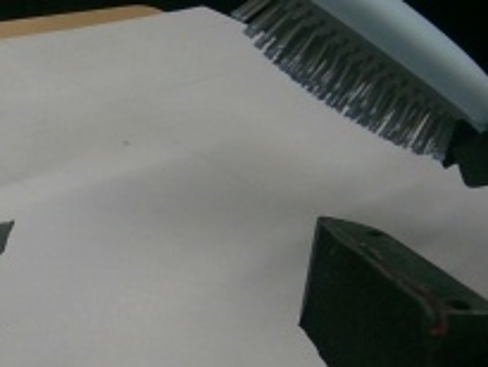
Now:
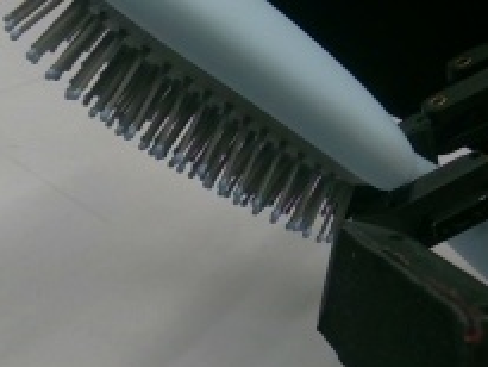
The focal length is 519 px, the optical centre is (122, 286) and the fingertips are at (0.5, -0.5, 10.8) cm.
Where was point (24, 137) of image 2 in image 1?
[180, 120]
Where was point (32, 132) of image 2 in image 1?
[186, 117]
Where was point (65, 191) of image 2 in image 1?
[212, 160]
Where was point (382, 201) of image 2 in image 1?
[475, 138]
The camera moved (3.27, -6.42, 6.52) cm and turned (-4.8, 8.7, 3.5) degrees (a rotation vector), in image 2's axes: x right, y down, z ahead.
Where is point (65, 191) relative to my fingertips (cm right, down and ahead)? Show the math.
In image 1: (212, 160)
Lens distortion: small
Corrected for the turn = (212, 160) rotated by (4.8, -8.7, -3.5) degrees = (124, 112)
Shift in y = 112 - 191 = -79 px
Pixels from centre = 112 - 286 = -174 px
Depth = (focal length * move down - pixels from centre * move ahead) / shift = (519 * (-6.42) - (-174) * 6.52) / (-79) = (-3331.98 - (-1134.48)) / (-79) = -2197.5 / (-79) = 27.8 cm
Right of the camera = (x - centre x) * depth / focal length = (65 - 122) * 27.8 / 519 = -3.1 cm
Down from the camera = (y - centre y) * depth / focal length = (191 - 286) * 27.8 / 519 = -5.1 cm
From the fingertips = (right, down, depth) - fingertips = (-3.1, -5.1, 27.8) - (0.5, -0.5, 10.8) = (-3.6, -4.6, 17.0) cm
Would closing now pinch that exact spot? no
